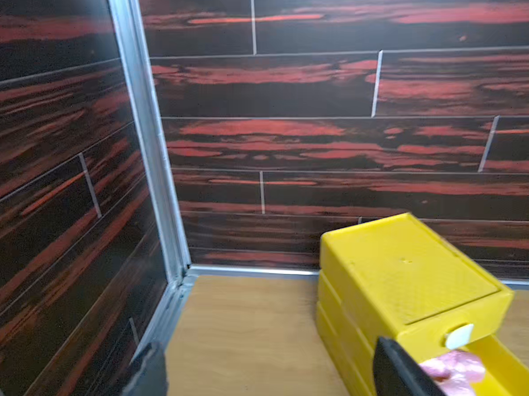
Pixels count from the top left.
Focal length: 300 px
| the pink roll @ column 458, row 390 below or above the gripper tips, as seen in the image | below |
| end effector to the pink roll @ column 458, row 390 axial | 174 millimeters |
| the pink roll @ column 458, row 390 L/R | right |
